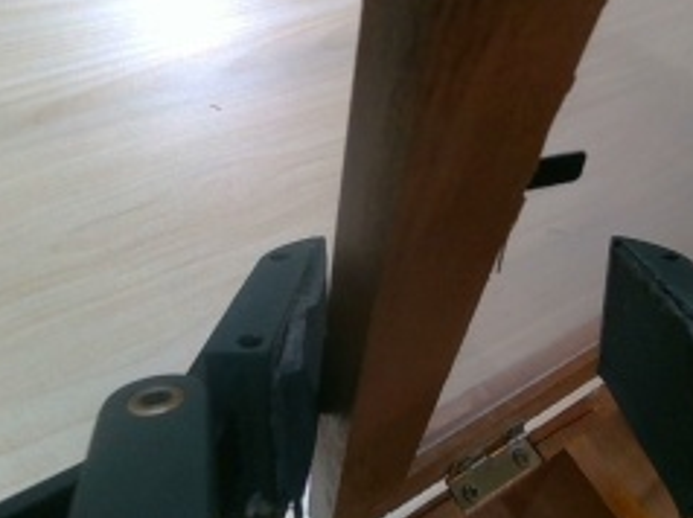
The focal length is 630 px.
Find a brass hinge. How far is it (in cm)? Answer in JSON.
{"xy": [487, 472], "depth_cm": 15.2}
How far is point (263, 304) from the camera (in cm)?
8.2
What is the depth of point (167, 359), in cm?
20.1
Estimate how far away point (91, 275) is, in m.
0.212
